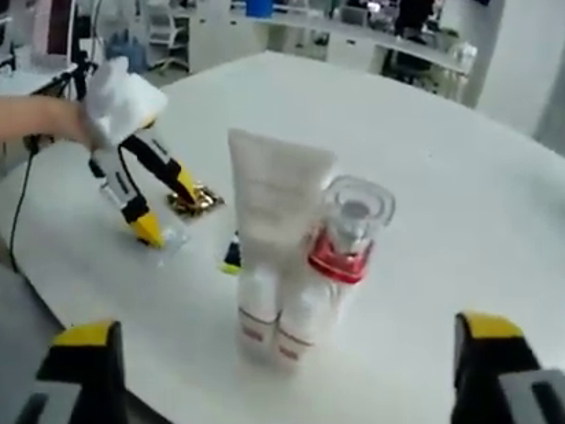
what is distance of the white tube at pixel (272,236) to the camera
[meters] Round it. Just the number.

0.18

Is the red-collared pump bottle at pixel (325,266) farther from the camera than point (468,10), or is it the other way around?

point (468,10)

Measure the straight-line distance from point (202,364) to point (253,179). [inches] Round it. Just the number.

7

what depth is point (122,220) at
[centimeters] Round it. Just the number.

34

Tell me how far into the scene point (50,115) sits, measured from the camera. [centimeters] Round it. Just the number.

23

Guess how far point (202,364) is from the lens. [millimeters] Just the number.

226

